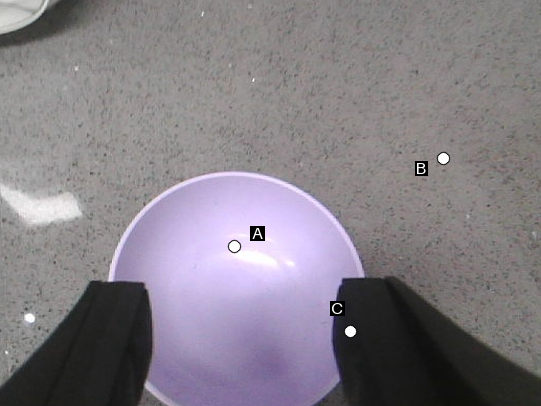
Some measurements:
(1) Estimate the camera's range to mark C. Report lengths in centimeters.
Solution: 10.2 centimeters
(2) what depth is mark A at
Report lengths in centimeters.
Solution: 32.2 centimeters
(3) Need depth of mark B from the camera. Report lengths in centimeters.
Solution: 40.1 centimeters
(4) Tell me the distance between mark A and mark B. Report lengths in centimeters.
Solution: 18.3 centimeters
